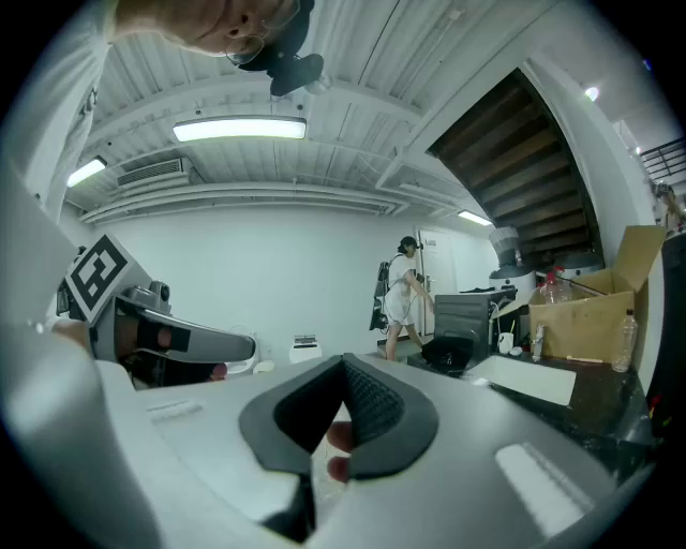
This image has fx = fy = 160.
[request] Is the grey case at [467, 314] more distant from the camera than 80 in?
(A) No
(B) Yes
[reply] A
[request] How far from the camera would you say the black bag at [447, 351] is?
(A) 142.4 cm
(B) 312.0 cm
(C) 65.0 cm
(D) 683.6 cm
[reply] C
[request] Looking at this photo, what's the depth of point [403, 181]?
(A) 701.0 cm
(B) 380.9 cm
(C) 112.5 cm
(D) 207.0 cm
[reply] D
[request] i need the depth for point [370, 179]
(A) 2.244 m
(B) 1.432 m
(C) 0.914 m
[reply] A
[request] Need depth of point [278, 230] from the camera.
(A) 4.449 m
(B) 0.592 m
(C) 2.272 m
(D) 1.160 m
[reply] C
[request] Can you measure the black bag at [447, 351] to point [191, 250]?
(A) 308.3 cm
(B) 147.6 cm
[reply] A
